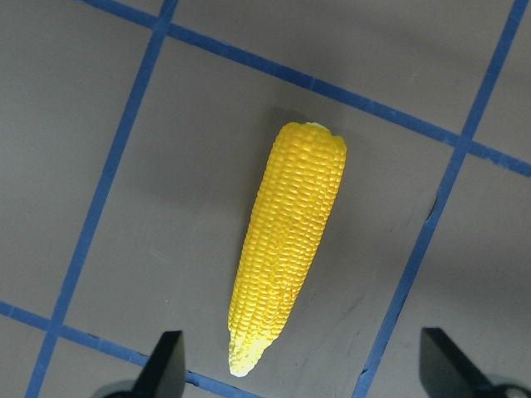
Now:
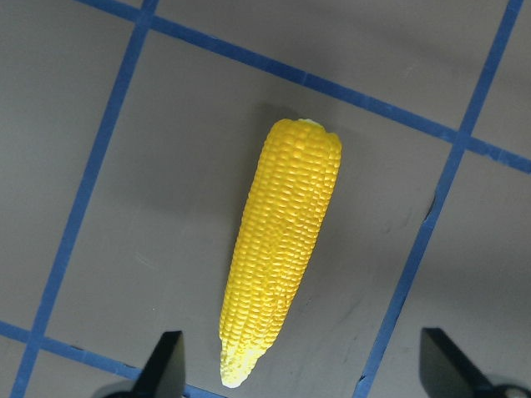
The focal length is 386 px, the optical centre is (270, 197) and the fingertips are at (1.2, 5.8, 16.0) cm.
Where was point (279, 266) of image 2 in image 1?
[285, 262]
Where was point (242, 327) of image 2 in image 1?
[250, 318]
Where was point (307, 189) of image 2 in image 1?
[313, 189]
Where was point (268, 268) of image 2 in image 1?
[275, 263]
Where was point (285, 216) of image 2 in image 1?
[292, 214]
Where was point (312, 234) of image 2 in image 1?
[317, 232]
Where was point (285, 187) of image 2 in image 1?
[292, 186]
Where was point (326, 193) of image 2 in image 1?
[331, 193]
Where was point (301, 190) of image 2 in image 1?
[308, 190]
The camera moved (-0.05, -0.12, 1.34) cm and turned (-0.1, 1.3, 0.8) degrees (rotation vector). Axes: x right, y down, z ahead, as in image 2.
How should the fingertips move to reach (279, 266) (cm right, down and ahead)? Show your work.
Match in image 1: (285, 262)
Lens distortion: small
With the camera's turn undone = (285, 262) rotated by (0.1, -1.3, -0.8) degrees = (277, 261)
Shift in y = 261 - 266 = -5 px, too small to triangulate
Depth: about 23.2 cm
Right of the camera = (x - centre x) * depth / focal length = (279 - 270) * 23.2 / 386 = 0.5 cm
Down from the camera = (y - centre y) * depth / focal length = (266 - 197) * 23.2 / 386 = 4.1 cm
Offset = (right, down, depth) - fingertips = (0.5, 4.1, 23.2) - (1.2, 5.8, 16.0) = (-0.7, -1.7, 7.2) cm
Would the fingertips close on that exact spot? no
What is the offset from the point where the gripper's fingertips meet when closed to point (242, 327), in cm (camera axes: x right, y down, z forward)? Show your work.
Match in image 1: (250, 318)
Lens distortion: small
With the camera's turn undone = (250, 318) rotated by (0.1, -1.3, -0.8) degrees = (243, 318)
Shift in y = 318 - 327 = -9 px, too small to triangulate
Depth: about 23.9 cm
Right of the camera = (x - centre x) * depth / focal length = (242 - 270) * 23.9 / 386 = -1.7 cm
Down from the camera = (y - centre y) * depth / focal length = (327 - 197) * 23.9 / 386 = 8.0 cm
Offset = (right, down, depth) - fingertips = (-1.7, 8.0, 23.9) - (1.2, 5.8, 16.0) = (-2.9, 2.2, 7.9) cm
Would the fingertips close on that exact spot? no
